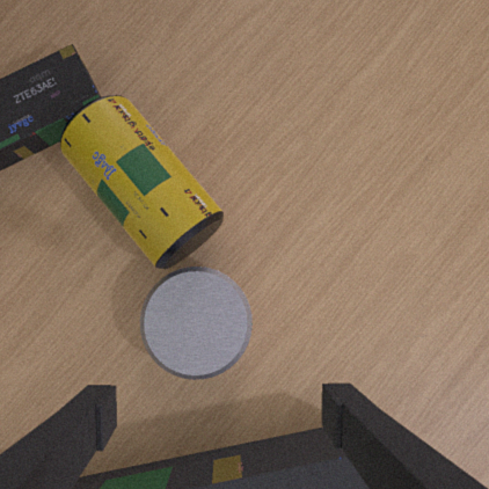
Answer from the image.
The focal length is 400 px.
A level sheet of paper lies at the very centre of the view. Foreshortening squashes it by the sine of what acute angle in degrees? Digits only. 82
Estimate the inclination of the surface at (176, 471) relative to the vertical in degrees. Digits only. 0
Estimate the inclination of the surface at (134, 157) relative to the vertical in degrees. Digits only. 78
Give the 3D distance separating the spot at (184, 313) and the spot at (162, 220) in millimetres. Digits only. 72
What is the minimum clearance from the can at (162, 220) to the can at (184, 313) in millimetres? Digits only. 5
